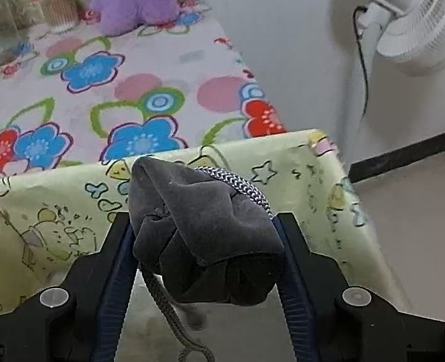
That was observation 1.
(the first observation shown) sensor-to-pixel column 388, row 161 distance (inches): 46.2
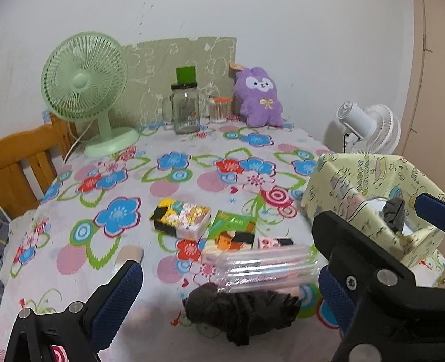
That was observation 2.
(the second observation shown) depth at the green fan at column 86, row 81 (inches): 13.6
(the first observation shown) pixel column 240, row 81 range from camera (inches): 15.5
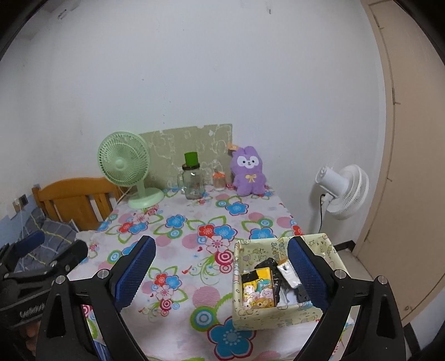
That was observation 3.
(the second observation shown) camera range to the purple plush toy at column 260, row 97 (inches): 23.2
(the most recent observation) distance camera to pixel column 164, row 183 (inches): 31.8
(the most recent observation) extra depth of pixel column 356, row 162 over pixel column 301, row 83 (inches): 7.0
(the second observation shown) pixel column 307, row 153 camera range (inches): 18.7
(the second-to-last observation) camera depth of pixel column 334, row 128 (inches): 34.2
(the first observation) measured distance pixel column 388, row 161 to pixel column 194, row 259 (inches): 47.5
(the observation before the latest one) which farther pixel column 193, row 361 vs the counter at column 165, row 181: counter at column 165, row 181
